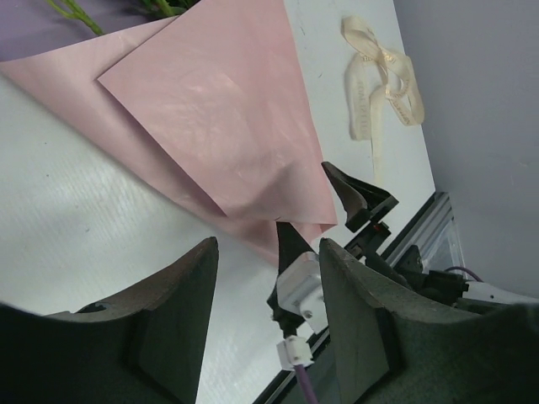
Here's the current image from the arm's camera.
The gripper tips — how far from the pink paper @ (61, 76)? 21.6 cm
